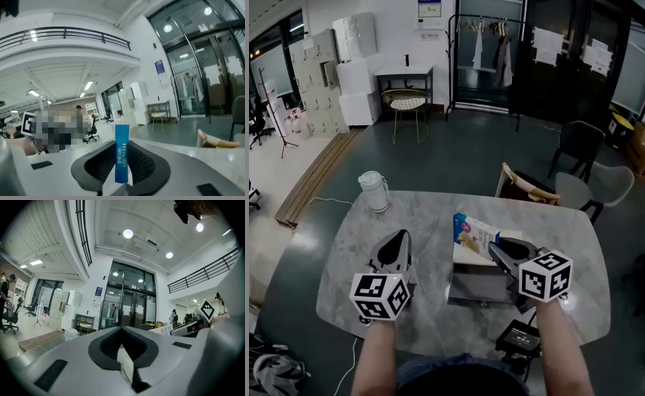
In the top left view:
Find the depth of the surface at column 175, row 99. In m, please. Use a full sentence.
The camera's distance to the surface at column 175, row 99 comes out to 2.10 m.
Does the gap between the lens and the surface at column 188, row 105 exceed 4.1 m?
No
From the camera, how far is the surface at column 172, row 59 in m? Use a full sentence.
Seen from the camera, the surface at column 172, row 59 lies at a depth of 2.17 m.
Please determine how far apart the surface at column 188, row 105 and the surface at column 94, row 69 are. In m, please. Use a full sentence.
The actual distance between the surface at column 188, row 105 and the surface at column 94, row 69 is close to 3.70 m.
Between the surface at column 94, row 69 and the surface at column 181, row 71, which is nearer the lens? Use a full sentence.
Of the two, the surface at column 181, row 71 and the surface at column 94, row 69, the one nearest the camera is the surface at column 181, row 71.
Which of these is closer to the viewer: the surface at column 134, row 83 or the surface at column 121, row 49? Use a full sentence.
The nearer to the camera, of the surface at column 134, row 83 and the surface at column 121, row 49, is the surface at column 121, row 49.
